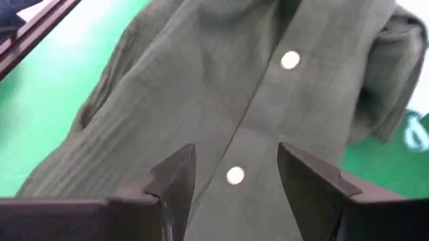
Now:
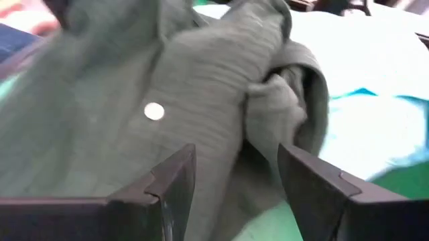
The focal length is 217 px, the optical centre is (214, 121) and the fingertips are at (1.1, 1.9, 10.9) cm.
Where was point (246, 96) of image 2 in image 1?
[374, 45]
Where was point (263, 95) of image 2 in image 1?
[394, 41]
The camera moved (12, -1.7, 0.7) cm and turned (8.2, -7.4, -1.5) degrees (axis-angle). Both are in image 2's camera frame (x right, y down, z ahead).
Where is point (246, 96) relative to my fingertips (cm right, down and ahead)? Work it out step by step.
Same point in image 1: (374, 45)
Lens distortion: small
With the camera's turn undone = (374, 45) rotated by (-8.2, 7.4, 1.5) degrees = (416, 77)
Parallax in x = 416 − 246 = 170 px
Pixels from centre = 416 − 214 = 202 px
Depth = (focal length × move right − pixels from centre × move ahead) / parallax = (217 × 12 − 202 × 0.7) / 170 = (2604 − 141.4) / 170 = 2462.6 / 170 = 14.5 cm
Right of the camera = (x − centre x) × depth / focal length = (246 − 214) × 14.5 / 217 = 2.1 cm
Down from the camera = (y − centre y) × depth / focal length = (96 − 121) × 14.5 / 217 = -1.7 cm
Offset = (right, down, depth) − fingertips = (2.1, -1.7, 14.5) − (1.1, 1.9, 10.9) = (1.0, -3.6, 3.6) cm
Would closing now pinch that exact spot? no
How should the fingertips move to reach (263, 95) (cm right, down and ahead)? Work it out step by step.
Same point in image 1: (394, 41)
Lens distortion: small
With the camera's turn undone = (394, 41) rotated by (-8.2, 7.4, 1.5) degrees = (440, 72)
Parallax in x = 440 − 263 = 177 px
Pixels from centre = 440 − 214 = 226 px
Depth = (focal length × move right − pixels from centre × move ahead) / parallax = (217 × 12 − 226 × 0.7) / 177 = (2604 − 158.2) / 177 = 2445.8 / 177 = 13.8 cm
Right of the camera = (x − centre x) × depth / focal length = (263 − 214) × 13.8 / 217 = 3.1 cm
Down from the camera = (y − centre y) × depth / focal length = (95 − 121) × 13.8 / 217 = -1.7 cm
Offset = (right, down, depth) − fingertips = (3.1, -1.7, 13.8) − (1.1, 1.9, 10.9) = (2.0, -3.6, 2.9) cm
Would closing now pinch that exact spot? no
